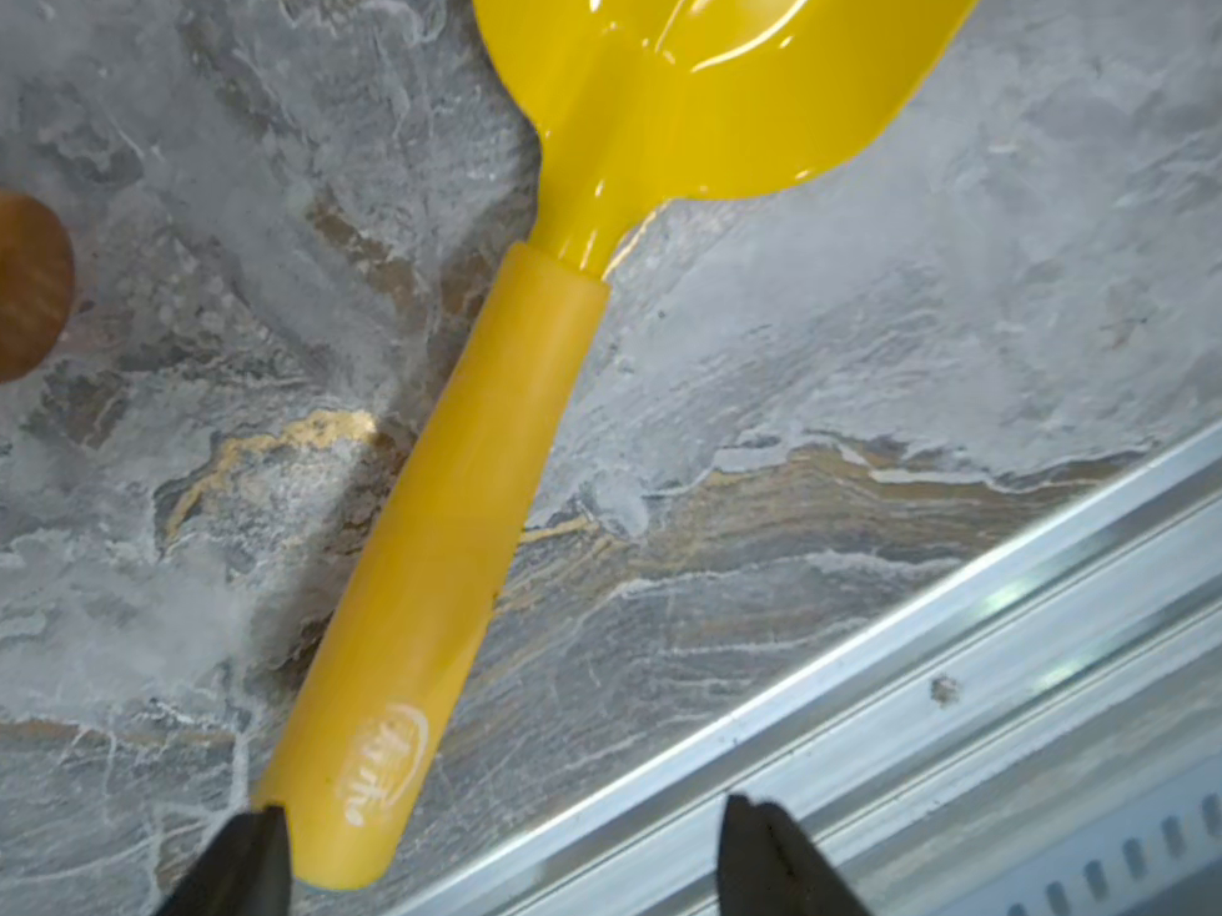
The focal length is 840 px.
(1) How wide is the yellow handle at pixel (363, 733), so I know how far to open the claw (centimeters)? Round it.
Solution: 2 centimeters
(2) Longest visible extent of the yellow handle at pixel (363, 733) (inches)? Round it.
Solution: 4 inches
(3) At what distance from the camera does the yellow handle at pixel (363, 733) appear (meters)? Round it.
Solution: 0.13 meters
